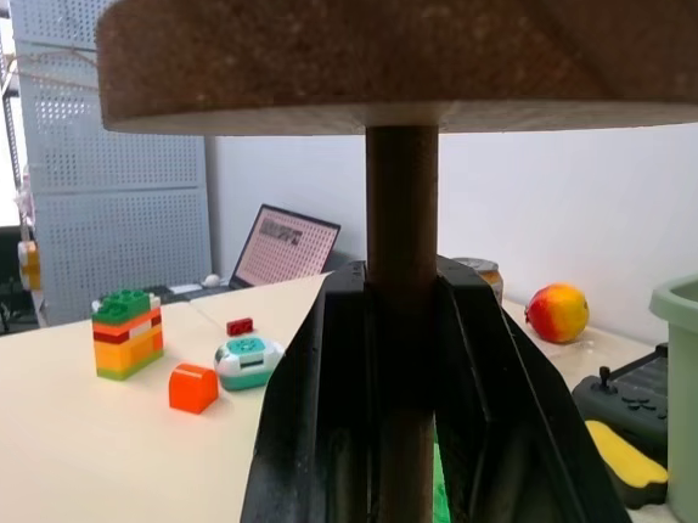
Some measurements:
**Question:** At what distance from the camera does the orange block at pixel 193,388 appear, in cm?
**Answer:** 44.8 centimetres.

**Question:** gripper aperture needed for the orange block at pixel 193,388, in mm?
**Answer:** 44 millimetres.

